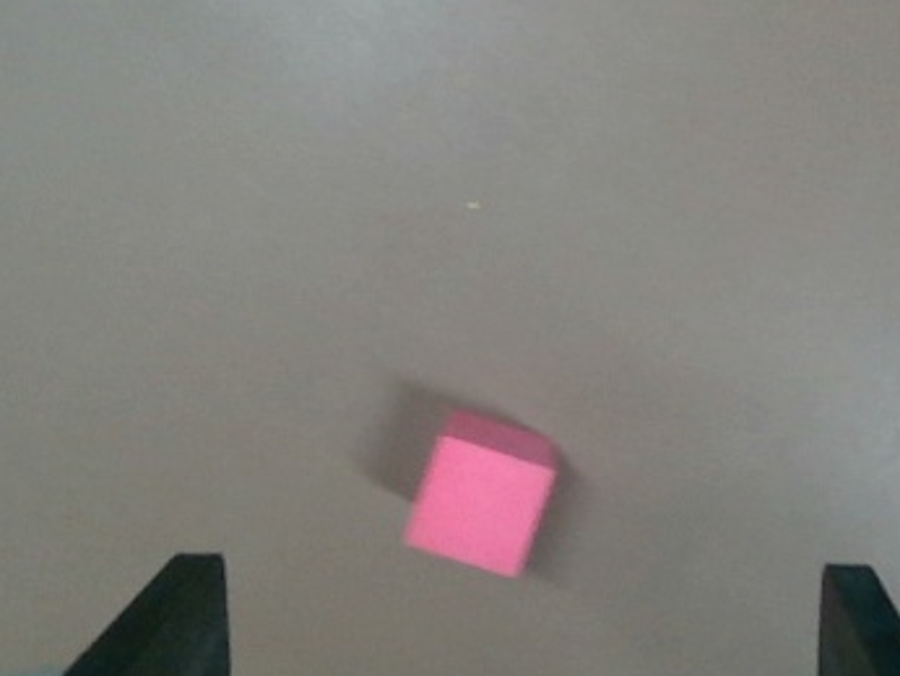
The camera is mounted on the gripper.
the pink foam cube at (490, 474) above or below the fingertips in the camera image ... above
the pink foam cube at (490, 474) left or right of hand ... left
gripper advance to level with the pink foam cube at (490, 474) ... 338 mm
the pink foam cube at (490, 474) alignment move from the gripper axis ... left 40 mm; down 87 mm
